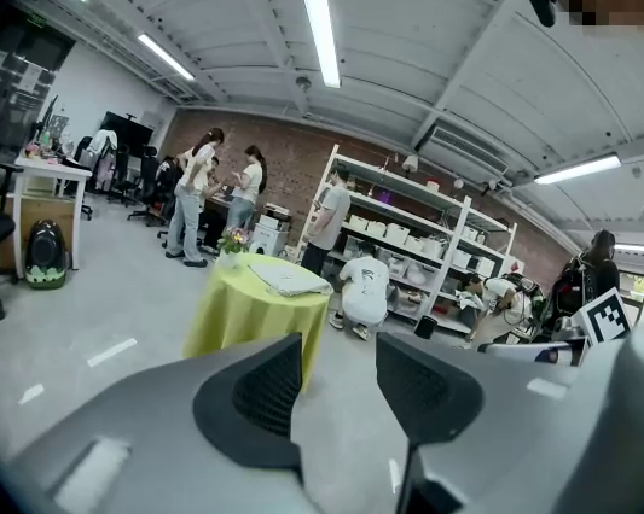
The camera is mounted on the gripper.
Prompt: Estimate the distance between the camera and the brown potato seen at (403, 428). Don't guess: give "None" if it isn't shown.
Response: None

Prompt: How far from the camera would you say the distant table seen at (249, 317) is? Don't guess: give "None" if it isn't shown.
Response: Around 0.54 meters.

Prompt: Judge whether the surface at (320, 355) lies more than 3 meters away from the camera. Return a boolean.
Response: false

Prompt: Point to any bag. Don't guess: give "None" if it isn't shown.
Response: (280, 279)

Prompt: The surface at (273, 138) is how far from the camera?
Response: Its depth is about 2.84 meters.

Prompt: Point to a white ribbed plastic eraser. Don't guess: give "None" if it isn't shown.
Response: None

